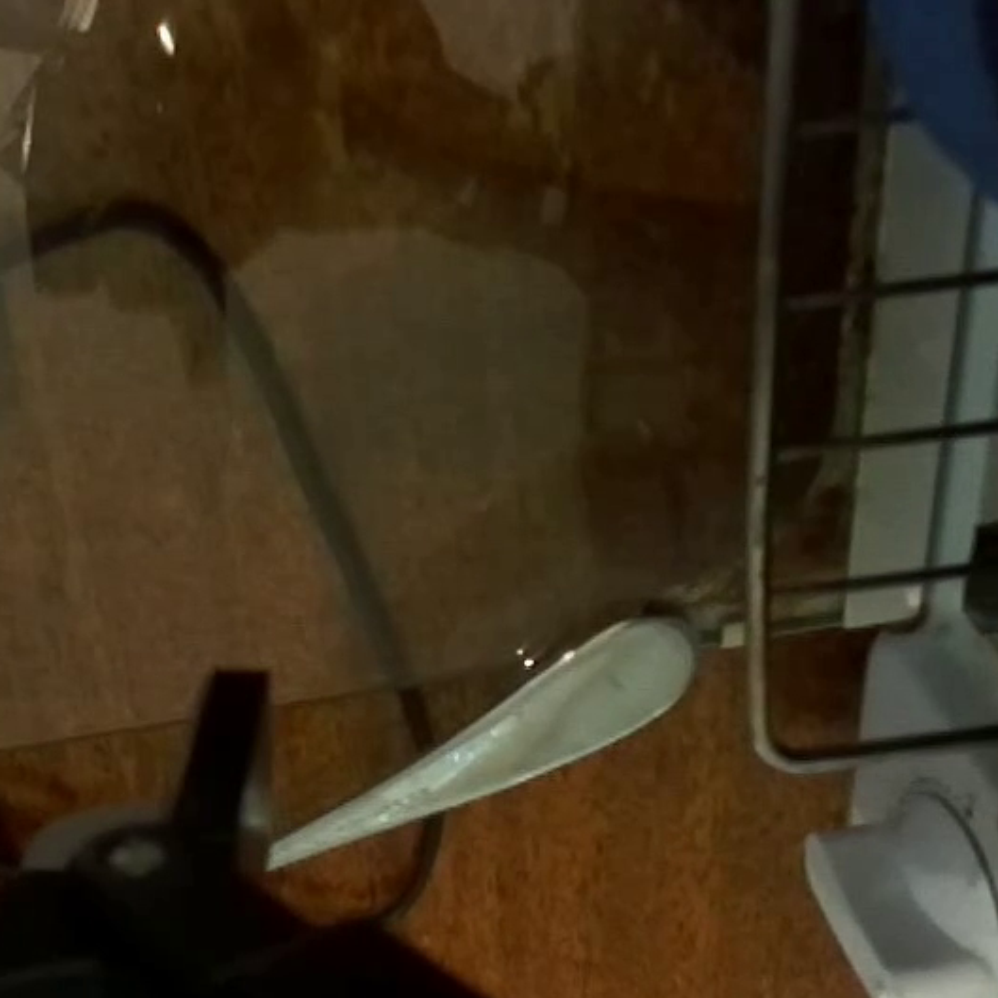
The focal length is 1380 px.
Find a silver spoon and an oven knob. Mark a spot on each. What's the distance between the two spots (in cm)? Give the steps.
Silver spoon: pixel (515, 742), depth ≈ 26.9 cm
Oven knob: pixel (914, 912), depth ≈ 24.9 cm
Difference in the image plane ≈ 7.5 cm
Depth difference = 26.9 - 24.9 = 2.0 cm
Distance = sqrt(difference in the image plane^2 + depth difference^2) = sqrt(7.5^2 + 2.0^2) = 7.8 cm
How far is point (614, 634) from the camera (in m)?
0.26
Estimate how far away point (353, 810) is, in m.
0.28
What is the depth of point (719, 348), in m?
0.24
